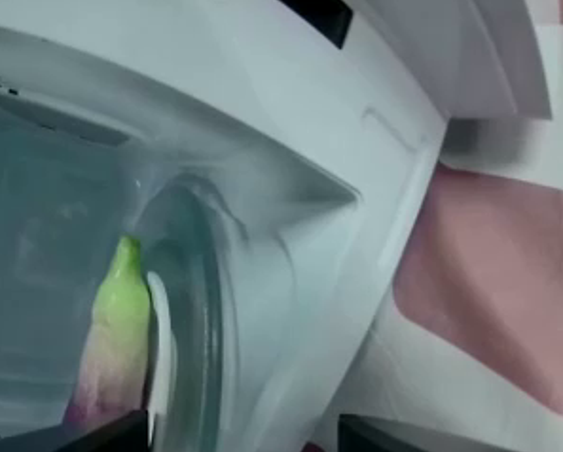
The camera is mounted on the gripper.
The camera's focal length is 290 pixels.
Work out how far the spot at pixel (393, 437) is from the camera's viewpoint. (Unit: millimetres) 61
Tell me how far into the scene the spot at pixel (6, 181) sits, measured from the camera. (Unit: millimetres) 195
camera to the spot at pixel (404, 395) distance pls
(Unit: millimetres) 90
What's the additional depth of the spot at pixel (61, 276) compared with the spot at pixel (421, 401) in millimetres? 156
